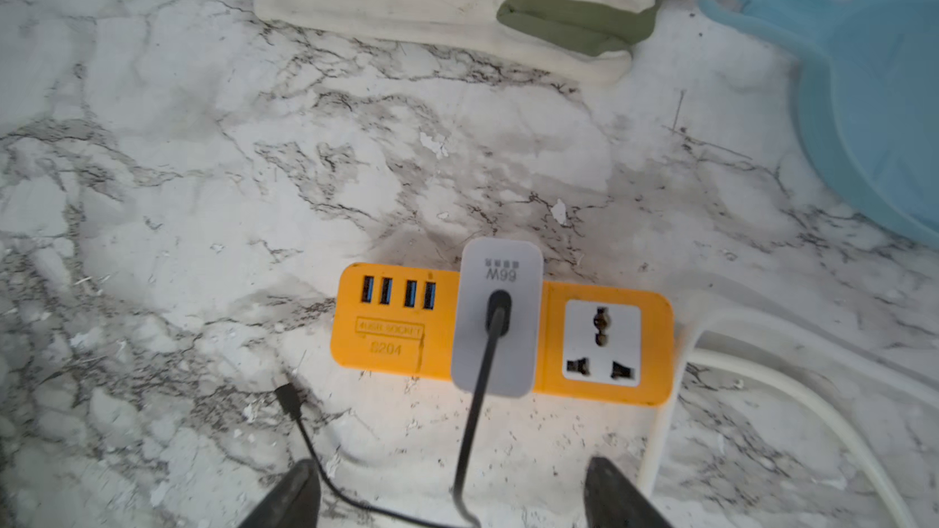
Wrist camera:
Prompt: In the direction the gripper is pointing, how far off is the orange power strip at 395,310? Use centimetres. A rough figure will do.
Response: That'd be 9 cm.

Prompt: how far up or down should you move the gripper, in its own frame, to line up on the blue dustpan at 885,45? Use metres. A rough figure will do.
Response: In the end effector's frame, the vertical correction needed to align with the blue dustpan at 885,45 is 0.10 m up.

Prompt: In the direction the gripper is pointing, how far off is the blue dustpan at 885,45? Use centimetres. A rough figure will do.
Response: That'd be 17 cm.

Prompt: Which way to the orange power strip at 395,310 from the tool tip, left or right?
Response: Looks like left.

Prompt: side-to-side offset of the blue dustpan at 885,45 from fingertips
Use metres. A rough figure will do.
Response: 0.24 m right to line up with the blue dustpan at 885,45.

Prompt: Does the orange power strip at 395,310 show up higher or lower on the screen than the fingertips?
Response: The orange power strip at 395,310 is higher in the picture.

